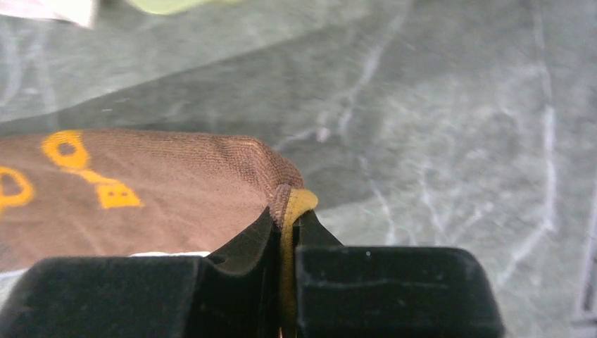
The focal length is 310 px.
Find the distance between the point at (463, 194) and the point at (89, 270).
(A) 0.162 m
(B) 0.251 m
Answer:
B
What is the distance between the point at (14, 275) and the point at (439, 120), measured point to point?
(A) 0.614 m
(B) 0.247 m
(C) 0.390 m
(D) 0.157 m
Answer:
C
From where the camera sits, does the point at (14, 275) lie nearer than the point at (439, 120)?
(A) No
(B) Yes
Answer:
A
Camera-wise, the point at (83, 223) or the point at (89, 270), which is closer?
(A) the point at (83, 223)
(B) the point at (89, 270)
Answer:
B
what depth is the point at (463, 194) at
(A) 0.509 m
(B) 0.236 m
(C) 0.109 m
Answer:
B
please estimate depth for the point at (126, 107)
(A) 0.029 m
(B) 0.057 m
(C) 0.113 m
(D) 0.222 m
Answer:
D
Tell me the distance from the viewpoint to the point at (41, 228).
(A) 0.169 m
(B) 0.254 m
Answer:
B
